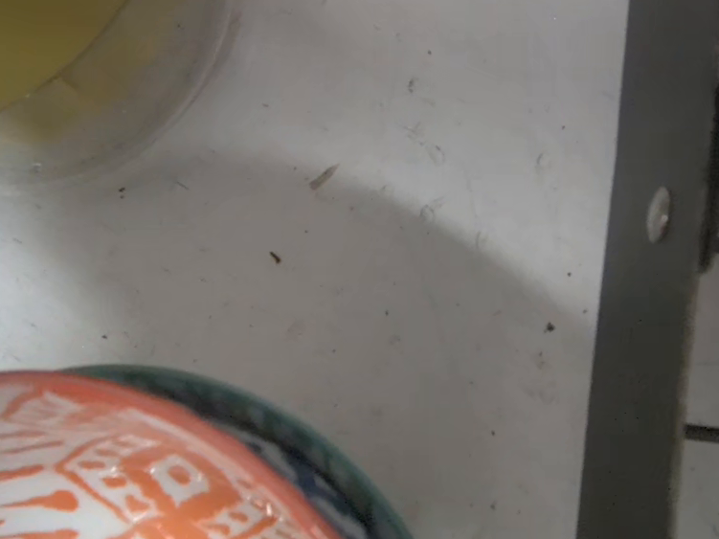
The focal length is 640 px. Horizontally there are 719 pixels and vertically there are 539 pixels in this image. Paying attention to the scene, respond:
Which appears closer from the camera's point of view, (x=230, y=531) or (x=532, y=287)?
(x=230, y=531)

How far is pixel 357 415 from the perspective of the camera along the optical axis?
15.7cm

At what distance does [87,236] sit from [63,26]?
6.0 centimetres

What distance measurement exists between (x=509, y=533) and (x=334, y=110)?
107 millimetres

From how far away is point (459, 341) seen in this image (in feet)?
0.515

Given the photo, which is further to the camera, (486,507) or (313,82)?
(313,82)

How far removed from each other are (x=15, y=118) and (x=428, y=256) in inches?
3.60

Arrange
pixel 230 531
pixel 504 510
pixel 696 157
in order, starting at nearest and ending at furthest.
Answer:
pixel 696 157, pixel 230 531, pixel 504 510

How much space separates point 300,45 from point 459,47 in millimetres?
41

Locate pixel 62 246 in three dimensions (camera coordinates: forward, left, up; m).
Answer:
(0.173, 0.074, 0.005)

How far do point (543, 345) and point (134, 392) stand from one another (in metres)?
0.100

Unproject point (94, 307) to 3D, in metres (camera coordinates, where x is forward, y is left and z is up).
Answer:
(0.170, 0.065, -0.009)

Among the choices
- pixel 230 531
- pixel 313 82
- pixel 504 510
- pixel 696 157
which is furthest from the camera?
pixel 313 82

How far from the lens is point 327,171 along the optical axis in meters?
0.168

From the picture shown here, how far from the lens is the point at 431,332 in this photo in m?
0.158

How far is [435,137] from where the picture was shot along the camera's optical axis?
0.166 meters

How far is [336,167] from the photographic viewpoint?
0.550 feet

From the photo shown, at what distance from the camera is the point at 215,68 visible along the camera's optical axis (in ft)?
0.577

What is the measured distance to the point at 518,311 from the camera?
15.6 centimetres

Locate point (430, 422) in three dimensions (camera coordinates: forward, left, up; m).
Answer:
(0.155, -0.018, -0.035)

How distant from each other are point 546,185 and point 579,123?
1.8cm

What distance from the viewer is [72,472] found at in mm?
124
